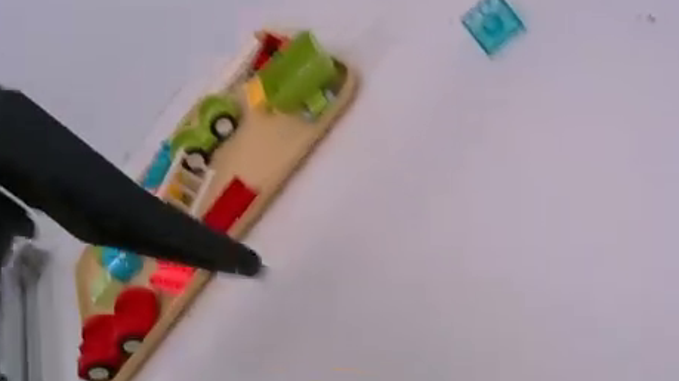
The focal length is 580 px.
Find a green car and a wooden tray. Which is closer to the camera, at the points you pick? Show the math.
Green car: pixel (213, 123), depth ≈ 62.3 cm
Wooden tray: pixel (269, 146), depth ≈ 55.7 cm
Comparison: 55.7 < 62.3
Answer: wooden tray
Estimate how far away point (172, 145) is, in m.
0.642
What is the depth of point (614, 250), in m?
0.285
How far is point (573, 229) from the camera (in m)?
0.306
